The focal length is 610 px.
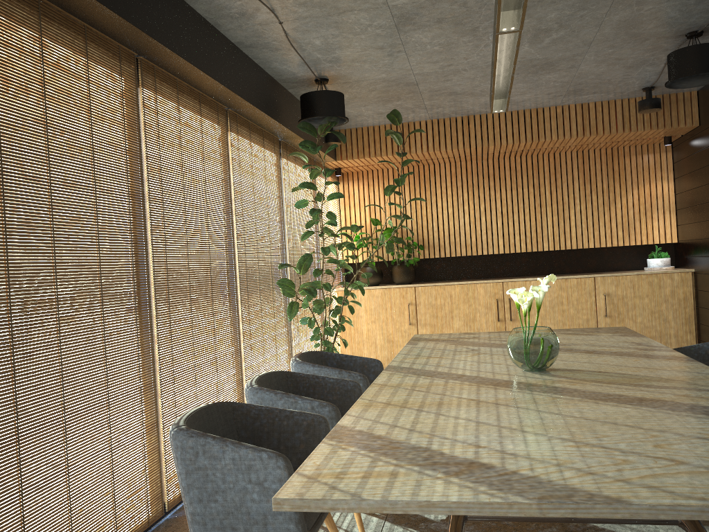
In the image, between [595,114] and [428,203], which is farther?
[428,203]

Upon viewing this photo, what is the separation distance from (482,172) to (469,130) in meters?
0.92

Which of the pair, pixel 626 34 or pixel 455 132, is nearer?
pixel 626 34

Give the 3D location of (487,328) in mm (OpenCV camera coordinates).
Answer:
(1872, 885, 8670)

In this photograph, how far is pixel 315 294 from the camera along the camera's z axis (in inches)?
248

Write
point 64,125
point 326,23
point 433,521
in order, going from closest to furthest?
point 64,125 < point 433,521 < point 326,23

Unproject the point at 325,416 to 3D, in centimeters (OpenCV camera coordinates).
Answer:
(-16, 84, 344)

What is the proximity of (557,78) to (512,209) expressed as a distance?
2.75 m

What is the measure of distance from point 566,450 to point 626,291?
22.6ft

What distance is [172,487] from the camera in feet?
13.7

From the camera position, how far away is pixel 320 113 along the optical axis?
19.7 feet

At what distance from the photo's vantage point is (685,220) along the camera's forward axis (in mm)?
8361

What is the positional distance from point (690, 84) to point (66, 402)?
18.3 ft

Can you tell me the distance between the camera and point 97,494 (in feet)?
11.1

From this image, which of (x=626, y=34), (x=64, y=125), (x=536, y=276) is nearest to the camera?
(x=64, y=125)

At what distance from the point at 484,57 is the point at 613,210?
162 inches

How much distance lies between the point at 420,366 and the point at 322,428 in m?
0.94

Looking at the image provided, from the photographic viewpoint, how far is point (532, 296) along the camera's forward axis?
357cm

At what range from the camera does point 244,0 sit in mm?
4298

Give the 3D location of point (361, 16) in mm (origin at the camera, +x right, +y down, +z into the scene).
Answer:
(56, -1911, 4713)

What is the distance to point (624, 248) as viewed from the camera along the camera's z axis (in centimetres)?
905

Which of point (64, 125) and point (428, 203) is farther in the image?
point (428, 203)

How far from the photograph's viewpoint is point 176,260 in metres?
4.40
